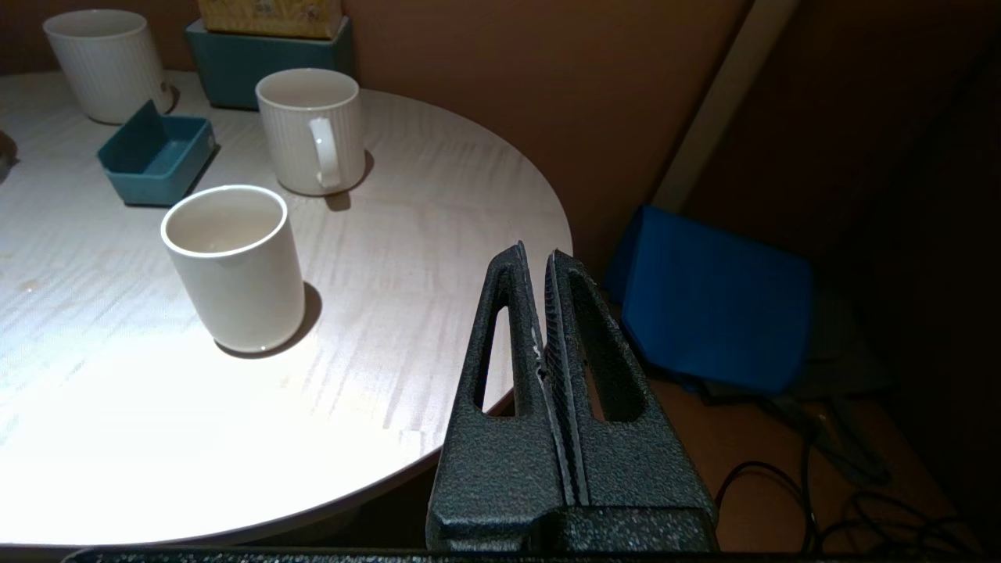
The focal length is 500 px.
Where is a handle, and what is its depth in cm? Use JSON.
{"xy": [328, 174], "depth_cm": 46.9}
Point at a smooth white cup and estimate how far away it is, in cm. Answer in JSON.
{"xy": [224, 229], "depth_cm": 34.8}
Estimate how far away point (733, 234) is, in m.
0.823
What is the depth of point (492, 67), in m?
0.715
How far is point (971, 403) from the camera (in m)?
0.645
